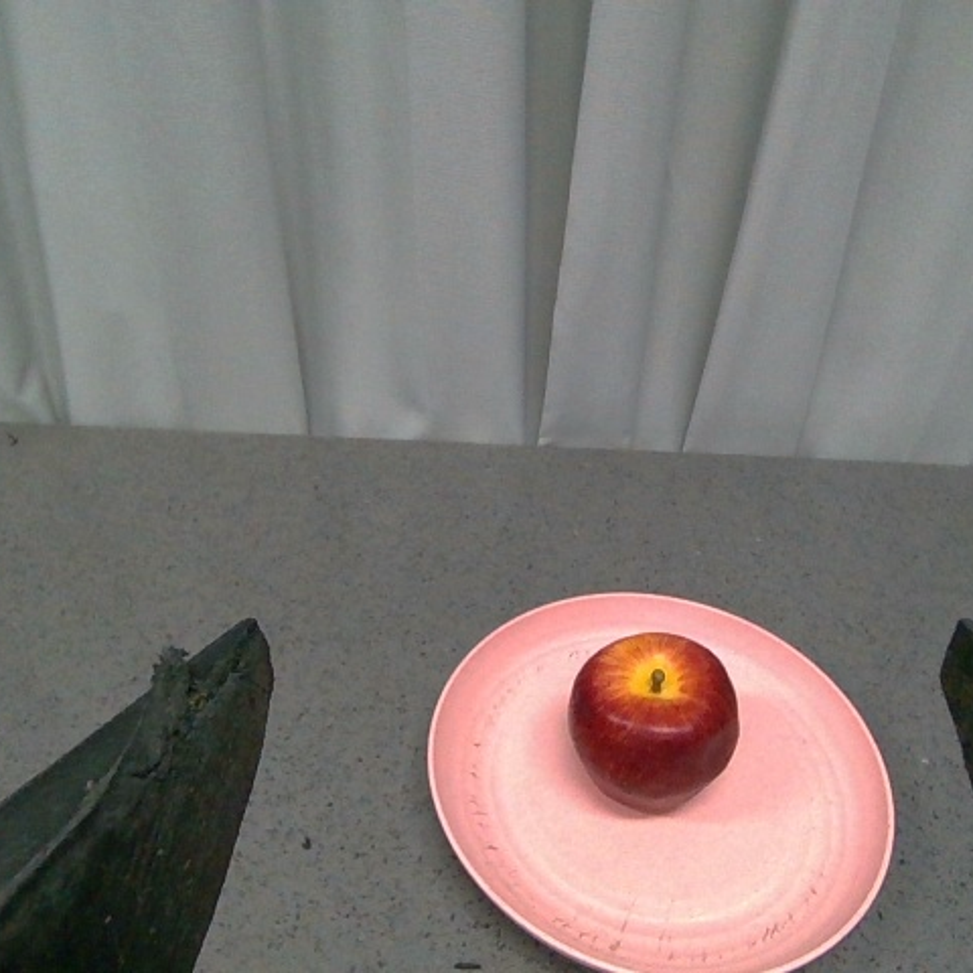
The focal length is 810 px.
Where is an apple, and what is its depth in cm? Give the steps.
Pixel: (653, 720)
Edges: (616, 640), (693, 795)
Size in the image = sqrt((693 - 616)^2 + (795 - 640)^2) = 173 px
Physical size: about 7.8 cm
Depth = focal length * physical size / size in the image = 810 * 7.8 / 173 = 36.5 cm
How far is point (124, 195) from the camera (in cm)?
59.4
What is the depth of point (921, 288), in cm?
63.2
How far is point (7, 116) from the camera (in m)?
0.577
